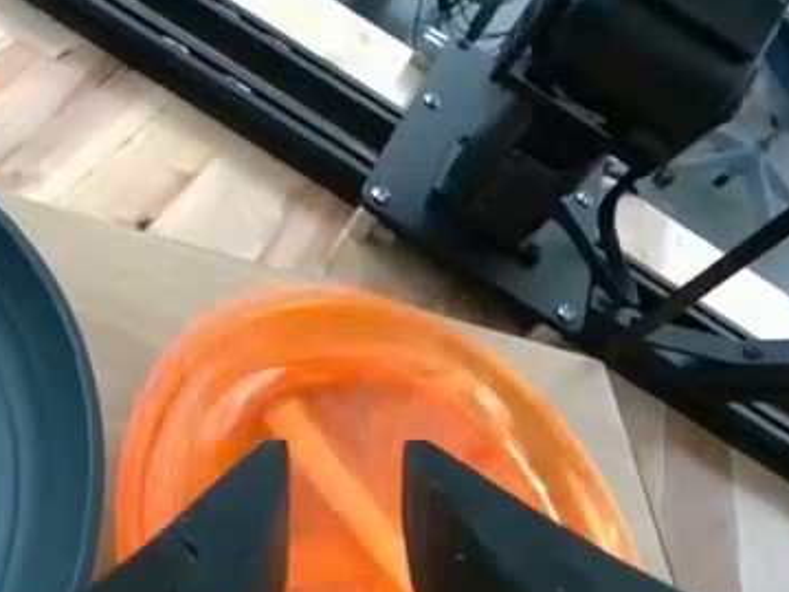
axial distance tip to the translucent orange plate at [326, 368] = 3.3 in
